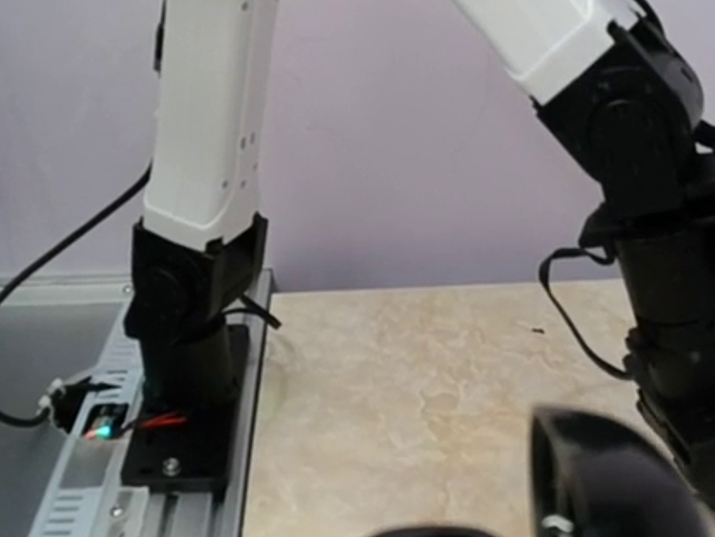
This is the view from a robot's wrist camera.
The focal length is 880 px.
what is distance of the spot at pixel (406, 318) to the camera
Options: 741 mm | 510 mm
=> 741 mm
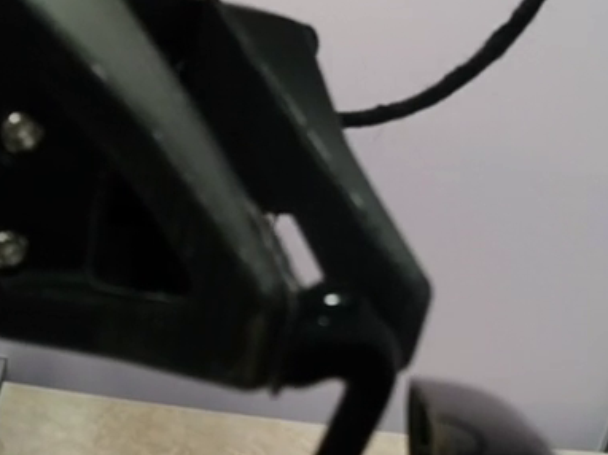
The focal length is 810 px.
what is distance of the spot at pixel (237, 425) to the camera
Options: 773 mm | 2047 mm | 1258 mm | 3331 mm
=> 773 mm
